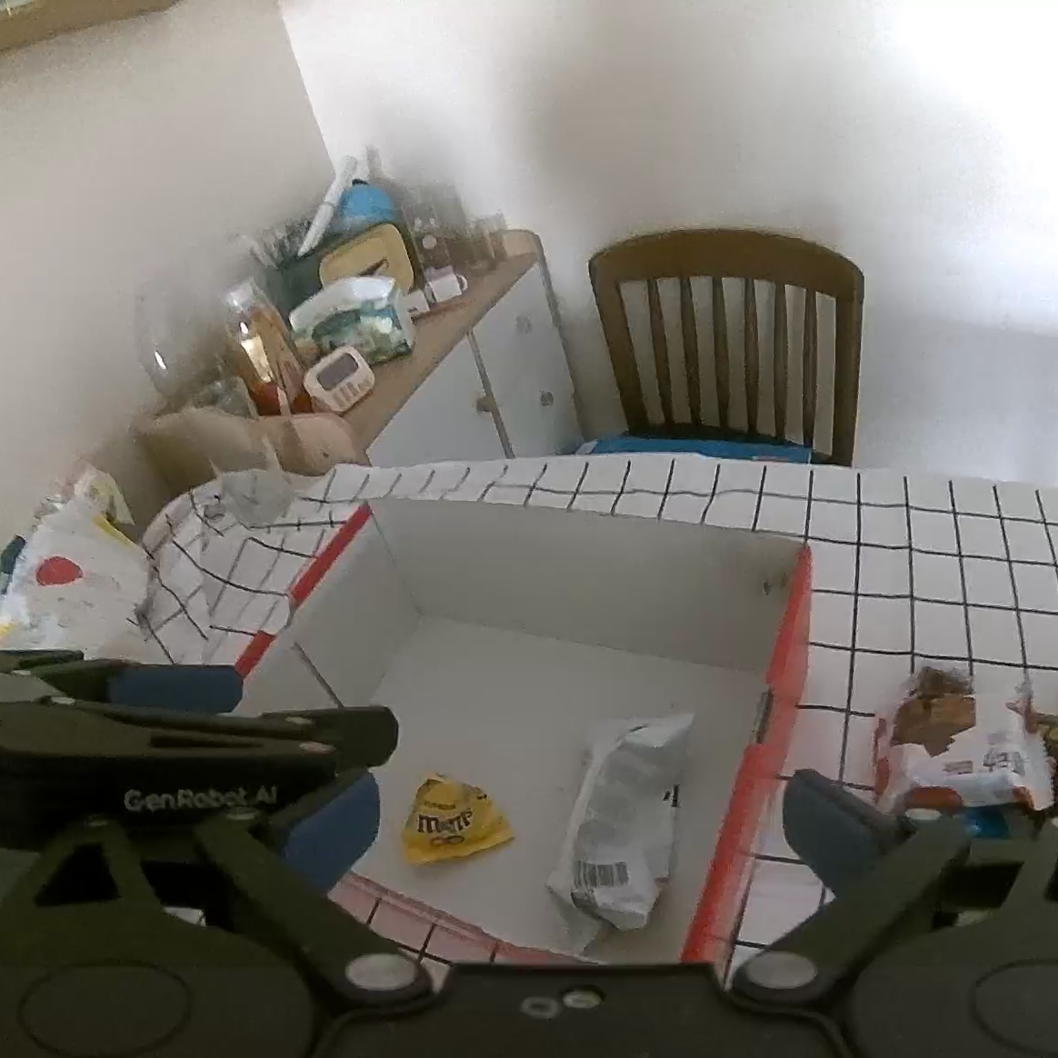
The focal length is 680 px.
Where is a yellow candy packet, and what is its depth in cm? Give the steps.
Position in the image: (454, 819)
Opposite edges: (403, 823), (502, 812)
Size in pixels = √((502 − 403)² + (823 − 812)²) = 100 px
Actual size ≈ 5.3 cm
Distance from the camera = focal length × actual size ÷ size in pixels = 680 × 5.3 ÷ 100 = 36.0 cm
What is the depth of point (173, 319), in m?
0.62
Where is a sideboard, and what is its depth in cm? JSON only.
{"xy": [454, 364], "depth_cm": 79.3}
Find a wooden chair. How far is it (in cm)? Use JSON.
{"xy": [726, 337], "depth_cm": 101.2}
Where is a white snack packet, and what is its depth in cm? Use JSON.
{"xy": [626, 819], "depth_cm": 31.6}
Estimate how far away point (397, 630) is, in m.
0.45
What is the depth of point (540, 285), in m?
1.01
